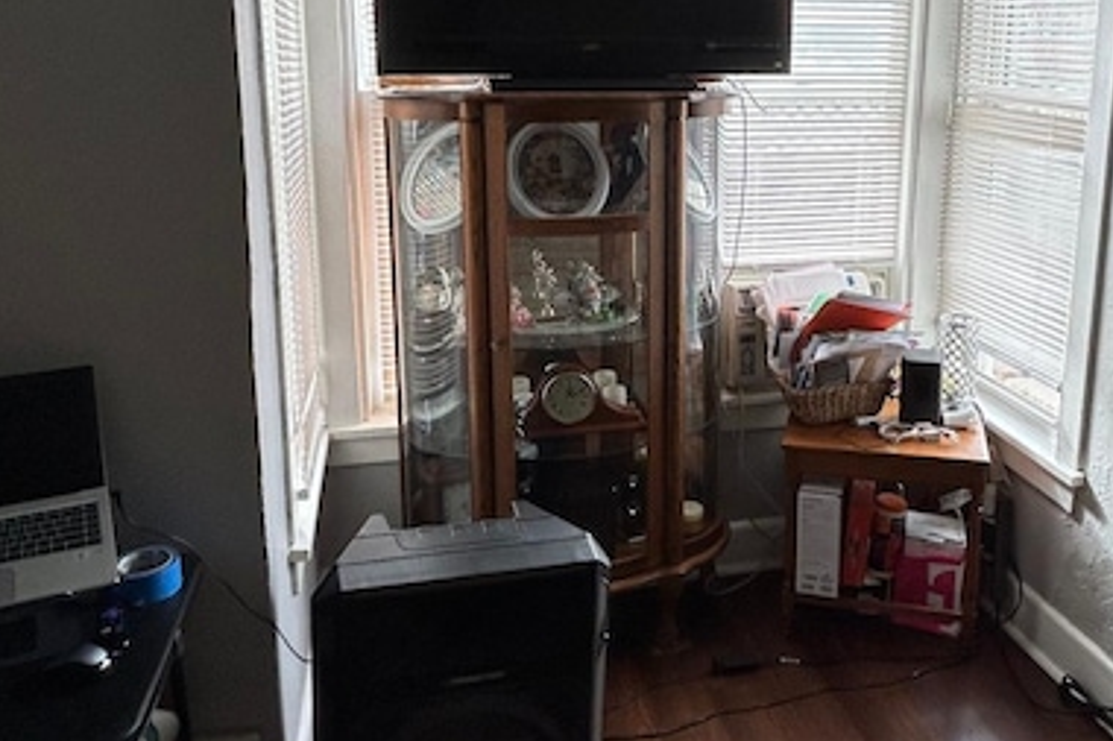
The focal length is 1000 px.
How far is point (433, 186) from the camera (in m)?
2.23
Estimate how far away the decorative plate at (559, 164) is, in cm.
220.3
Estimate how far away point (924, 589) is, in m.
2.47
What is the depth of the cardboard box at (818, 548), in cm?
249.6
